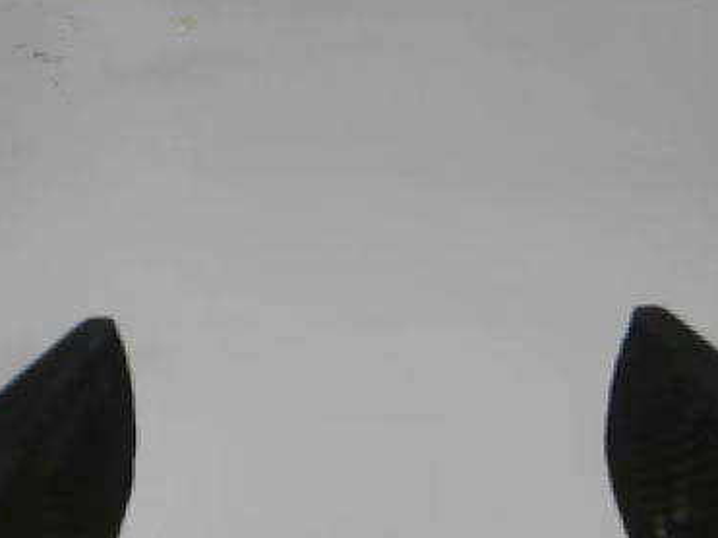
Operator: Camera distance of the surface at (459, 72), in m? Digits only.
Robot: 0.410
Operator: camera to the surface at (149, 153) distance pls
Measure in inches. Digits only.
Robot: 15.1
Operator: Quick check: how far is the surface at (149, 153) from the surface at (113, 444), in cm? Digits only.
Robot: 28.5
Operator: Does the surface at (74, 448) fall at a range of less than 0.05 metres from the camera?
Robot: No
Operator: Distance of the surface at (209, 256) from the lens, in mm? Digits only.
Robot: 357
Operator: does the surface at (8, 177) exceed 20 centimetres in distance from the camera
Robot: Yes
